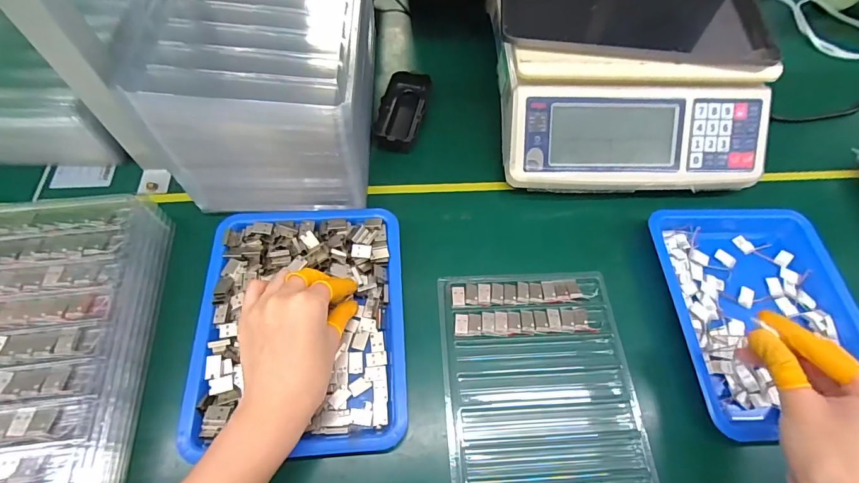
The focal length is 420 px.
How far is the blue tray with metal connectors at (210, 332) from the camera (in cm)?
36.8
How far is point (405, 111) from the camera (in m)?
0.488
